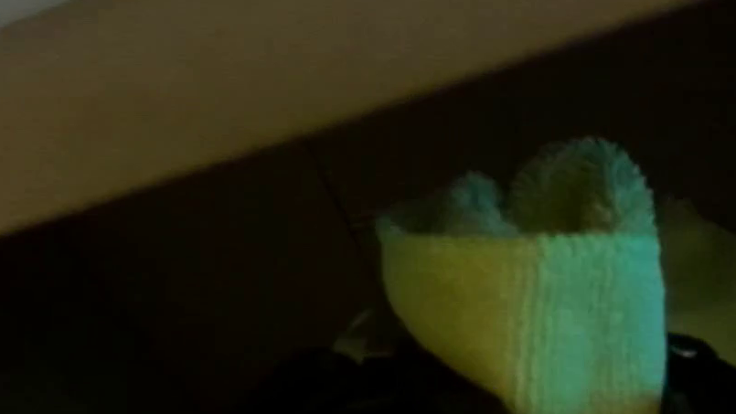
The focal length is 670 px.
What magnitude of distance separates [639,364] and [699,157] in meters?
0.318

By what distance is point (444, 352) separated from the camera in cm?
11.2

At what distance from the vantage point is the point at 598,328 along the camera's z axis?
0.106 metres

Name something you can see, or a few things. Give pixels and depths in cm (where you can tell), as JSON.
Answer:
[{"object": "towel", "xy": [537, 304], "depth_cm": 10.5}, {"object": "box wall", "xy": [244, 66]}]

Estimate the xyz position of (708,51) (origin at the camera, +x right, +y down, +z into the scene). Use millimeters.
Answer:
(181, -83, 353)

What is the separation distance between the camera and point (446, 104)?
14.80 inches

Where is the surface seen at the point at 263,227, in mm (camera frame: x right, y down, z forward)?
(-65, 13, 423)

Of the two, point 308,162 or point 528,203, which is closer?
point 528,203

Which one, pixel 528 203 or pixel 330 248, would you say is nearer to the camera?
pixel 528 203

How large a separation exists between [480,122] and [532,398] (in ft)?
0.943

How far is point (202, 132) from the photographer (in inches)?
4.07

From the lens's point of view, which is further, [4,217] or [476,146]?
[476,146]

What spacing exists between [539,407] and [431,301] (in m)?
0.025

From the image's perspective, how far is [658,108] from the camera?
1.216 ft

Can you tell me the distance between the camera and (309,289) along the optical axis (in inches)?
17.52

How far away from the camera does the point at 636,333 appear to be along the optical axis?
4.22 inches

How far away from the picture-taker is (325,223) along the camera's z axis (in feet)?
1.375
